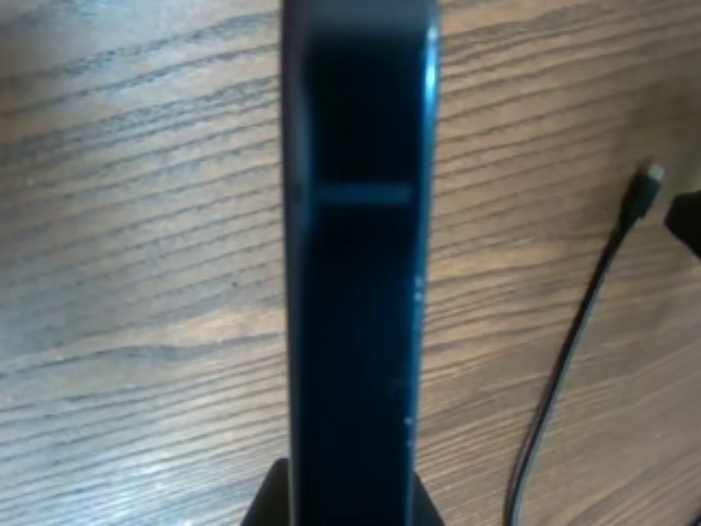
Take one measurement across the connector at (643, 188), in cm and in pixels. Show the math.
Physical size: about 3.4 cm
Endpoints: (625, 225), (655, 165)
Apparent size = sqrt((655 - 625)^2 + (225 - 165)^2) = 67 px
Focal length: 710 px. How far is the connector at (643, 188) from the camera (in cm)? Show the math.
Distance from the camera = focal length * physical size / apparent size = 710 * 3.4 / 67 = 36.0 cm
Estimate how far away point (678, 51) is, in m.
0.35
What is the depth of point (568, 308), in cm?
35.4
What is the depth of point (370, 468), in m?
0.06
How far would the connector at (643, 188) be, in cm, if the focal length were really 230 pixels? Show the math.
Distance from the camera = focal length * physical size / apparent size = 230 * 3.4 / 67 = 11.7 cm
